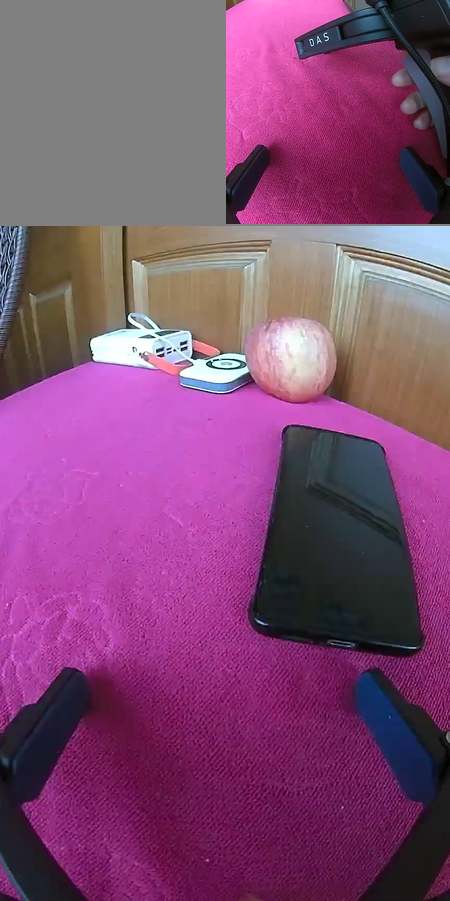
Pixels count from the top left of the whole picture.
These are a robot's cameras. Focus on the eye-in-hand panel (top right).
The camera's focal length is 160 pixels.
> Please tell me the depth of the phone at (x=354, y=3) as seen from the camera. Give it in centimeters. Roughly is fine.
26 centimeters
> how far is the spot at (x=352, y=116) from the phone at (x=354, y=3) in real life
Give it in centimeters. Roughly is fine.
26 centimeters
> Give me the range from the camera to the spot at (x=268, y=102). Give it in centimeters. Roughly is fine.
14 centimeters
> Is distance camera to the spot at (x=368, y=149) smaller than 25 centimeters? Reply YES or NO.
YES
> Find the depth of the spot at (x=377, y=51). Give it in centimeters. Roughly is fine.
19 centimeters
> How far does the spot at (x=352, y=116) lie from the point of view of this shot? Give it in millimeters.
134 millimeters
